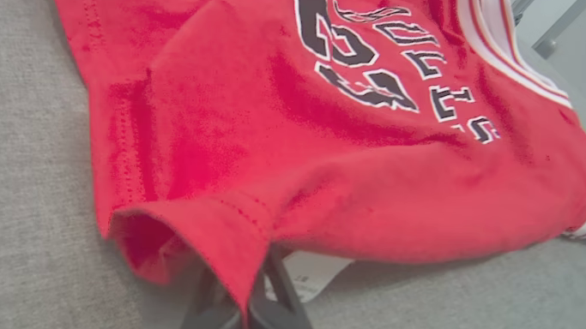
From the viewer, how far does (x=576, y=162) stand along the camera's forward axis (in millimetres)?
283

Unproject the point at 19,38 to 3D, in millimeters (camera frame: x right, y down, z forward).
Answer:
(-116, -54, 173)

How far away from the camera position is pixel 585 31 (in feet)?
3.73

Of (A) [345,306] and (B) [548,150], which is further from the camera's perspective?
(B) [548,150]

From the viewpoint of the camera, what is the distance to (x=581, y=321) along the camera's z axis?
242 mm

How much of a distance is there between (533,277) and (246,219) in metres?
0.20

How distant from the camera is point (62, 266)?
0.408 ft

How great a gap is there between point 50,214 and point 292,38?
0.473ft

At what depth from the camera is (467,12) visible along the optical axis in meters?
0.35

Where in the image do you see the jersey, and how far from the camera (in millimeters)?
[305,104], 213 millimeters

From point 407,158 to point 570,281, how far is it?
0.457 ft

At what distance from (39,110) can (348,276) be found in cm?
13.8

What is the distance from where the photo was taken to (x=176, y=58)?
177 mm

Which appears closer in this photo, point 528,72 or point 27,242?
point 27,242

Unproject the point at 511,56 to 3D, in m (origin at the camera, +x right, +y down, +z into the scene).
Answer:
(0.171, -0.084, 0.355)

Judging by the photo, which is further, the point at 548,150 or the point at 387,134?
the point at 548,150

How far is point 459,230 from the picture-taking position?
19.7 cm

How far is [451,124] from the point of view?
10.79 inches
